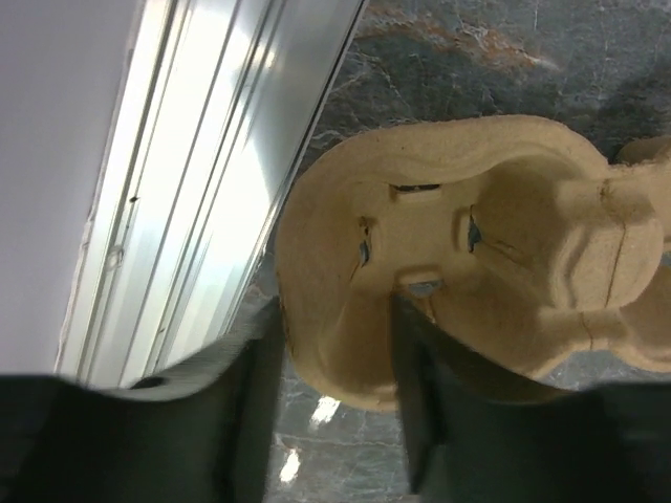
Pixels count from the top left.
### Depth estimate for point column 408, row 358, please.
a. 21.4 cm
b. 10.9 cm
b. 10.9 cm

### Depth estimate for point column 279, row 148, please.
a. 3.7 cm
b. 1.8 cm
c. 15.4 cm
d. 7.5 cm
c. 15.4 cm

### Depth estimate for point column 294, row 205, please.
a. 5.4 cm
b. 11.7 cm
b. 11.7 cm

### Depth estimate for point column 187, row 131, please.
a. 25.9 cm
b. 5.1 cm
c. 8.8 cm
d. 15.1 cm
d. 15.1 cm

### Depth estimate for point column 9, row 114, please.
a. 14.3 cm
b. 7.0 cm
a. 14.3 cm

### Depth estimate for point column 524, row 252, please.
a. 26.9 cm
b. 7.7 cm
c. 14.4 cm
c. 14.4 cm

